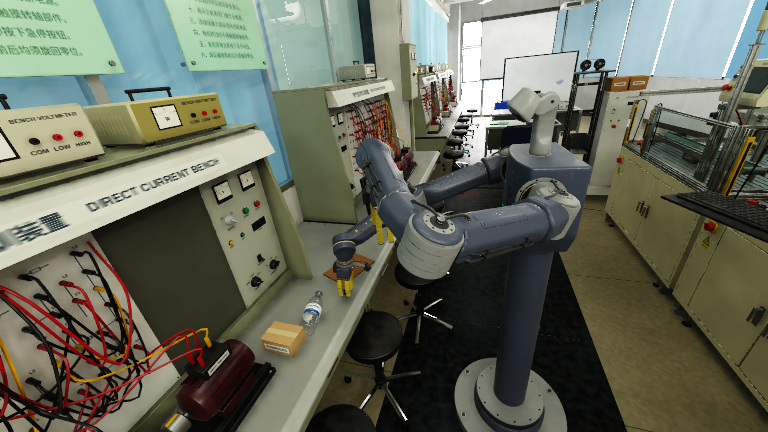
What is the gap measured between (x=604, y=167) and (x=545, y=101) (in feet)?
10.986

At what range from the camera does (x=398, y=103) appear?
322.4 cm

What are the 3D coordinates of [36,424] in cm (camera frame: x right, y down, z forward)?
(-68.0, 40.8, 56.7)

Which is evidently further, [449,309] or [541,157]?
[449,309]

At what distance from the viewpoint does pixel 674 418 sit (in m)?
1.427

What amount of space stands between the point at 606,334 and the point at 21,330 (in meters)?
2.590

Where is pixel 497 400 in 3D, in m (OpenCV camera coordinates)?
(0.567, 0.921, 1.446)

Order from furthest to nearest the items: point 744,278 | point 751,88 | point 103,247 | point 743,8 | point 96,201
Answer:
1. point 743,8
2. point 751,88
3. point 744,278
4. point 103,247
5. point 96,201

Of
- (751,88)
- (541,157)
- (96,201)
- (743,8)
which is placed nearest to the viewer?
(96,201)

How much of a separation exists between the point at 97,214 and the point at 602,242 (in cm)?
348.2

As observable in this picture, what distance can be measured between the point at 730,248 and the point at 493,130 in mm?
3282

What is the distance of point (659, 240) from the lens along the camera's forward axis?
85.19 inches

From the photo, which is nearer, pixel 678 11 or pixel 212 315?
pixel 212 315

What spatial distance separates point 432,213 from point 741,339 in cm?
205.7

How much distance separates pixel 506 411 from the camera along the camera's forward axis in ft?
4.584

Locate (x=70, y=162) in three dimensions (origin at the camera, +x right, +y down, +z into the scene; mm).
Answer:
(-699, -119, 646)

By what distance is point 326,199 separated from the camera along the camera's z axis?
1.861 metres

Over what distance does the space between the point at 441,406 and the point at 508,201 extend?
4.071ft

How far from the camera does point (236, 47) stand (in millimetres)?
1361

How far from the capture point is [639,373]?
5.376 ft

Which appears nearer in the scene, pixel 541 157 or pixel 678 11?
pixel 541 157

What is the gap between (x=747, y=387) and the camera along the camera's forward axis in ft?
4.653

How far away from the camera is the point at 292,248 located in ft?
4.350
